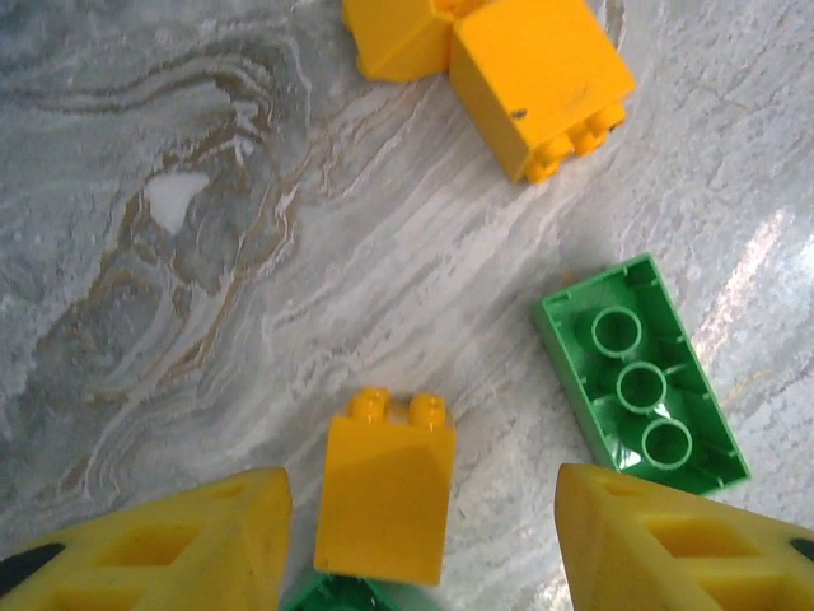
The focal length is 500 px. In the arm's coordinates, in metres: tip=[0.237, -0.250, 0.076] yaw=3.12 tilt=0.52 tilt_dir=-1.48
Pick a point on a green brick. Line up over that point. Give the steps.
Green brick: at (639, 377)
Where the gripper would land: (428, 458)
Error right in the picture: about 0.058 m
Error up in the picture: about 0.018 m
Picture right, in the arm's axes = (cos(yaw), sin(yaw)) = (cos(3.12), sin(3.12)) = (-1.000, 0.022)
Picture up, in the arm's axes = (-sin(yaw), cos(yaw)) = (-0.022, -1.000)
Move = error right * picture right + error up * picture up = 0.058 * (-1.000, 0.022) + 0.018 * (-0.022, -1.000) = (-0.058, -0.017) m
New position = tip + move = (0.237, -0.250) + (-0.058, -0.017) = (0.179, -0.267) m
Distance to move = sqrt((-0.058)^2 + (-0.017)^2) = 0.060 m
Already lined up (within 0.02 m)? 0.060 >= 0.02, so no
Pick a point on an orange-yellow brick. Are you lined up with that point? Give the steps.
Orange-yellow brick: at (384, 498)
Where the gripper would land: (428, 458)
Error right in the picture: about -0.011 m
Error up in the picture: about -0.010 m
Picture right, in the arm's axes = (cos(yaw), sin(yaw)) = (cos(3.12), sin(3.12)) = (-1.000, 0.022)
Picture up, in the arm's axes = (-sin(yaw), cos(yaw)) = (-0.022, -1.000)
Move = error right * picture right + error up * picture up = -0.011 * (-1.000, 0.022) + (-0.010) * (-0.022, -1.000) = (0.011, 0.010) m
New position = tip + move = (0.237, -0.250) + (0.011, 0.010) = (0.248, -0.240) m
Distance to move = sqrt(0.011^2 + 0.010^2) = 0.015 m
Lined up (within 0.02 m)? 0.015 < 0.02, so yes
